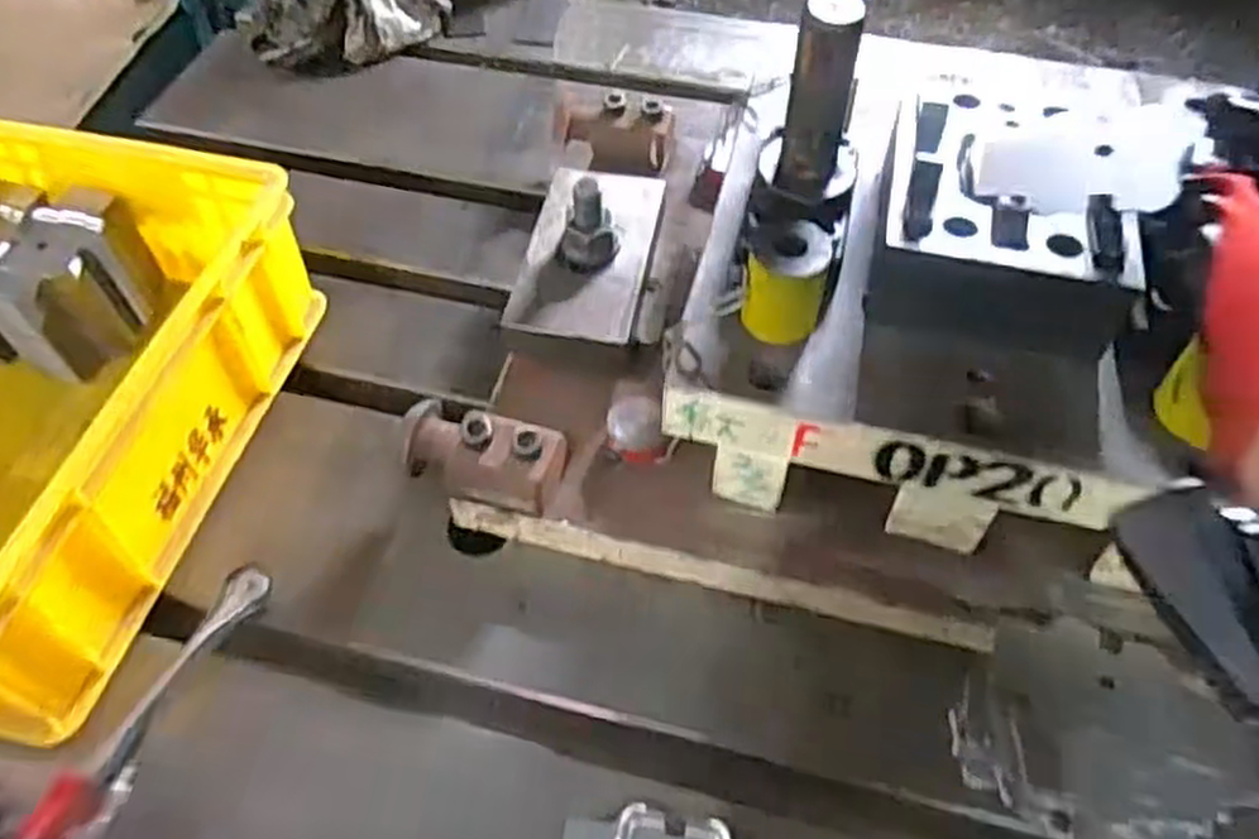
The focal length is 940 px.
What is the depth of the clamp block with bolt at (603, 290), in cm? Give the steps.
Opposite edges: (602, 174), (566, 341)
Real size ≈ 11.1 cm
Apparent size = √((602 − 566)² + (341 − 174)²) = 171 px
Distance from the camera = focal length × real size / apparent size = 940 × 11.1 / 171 = 61.0 cm
